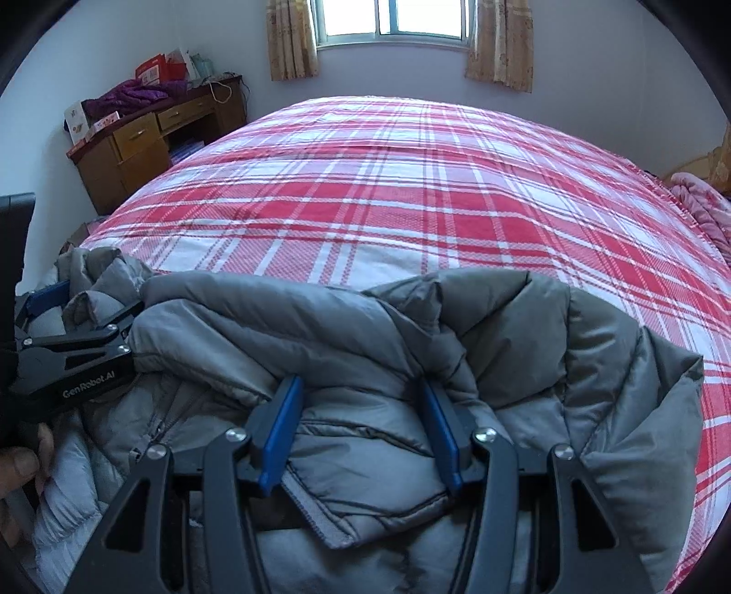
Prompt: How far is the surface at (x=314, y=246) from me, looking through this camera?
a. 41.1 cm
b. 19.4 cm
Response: b

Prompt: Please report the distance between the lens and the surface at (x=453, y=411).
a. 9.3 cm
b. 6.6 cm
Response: a

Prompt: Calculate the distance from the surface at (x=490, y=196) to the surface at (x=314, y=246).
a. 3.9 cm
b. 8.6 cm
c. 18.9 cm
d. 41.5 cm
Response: c

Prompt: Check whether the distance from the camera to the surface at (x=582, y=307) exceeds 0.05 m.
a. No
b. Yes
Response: b

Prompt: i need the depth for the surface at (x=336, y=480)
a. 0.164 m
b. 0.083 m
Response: b

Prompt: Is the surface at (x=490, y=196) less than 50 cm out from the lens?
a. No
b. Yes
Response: b

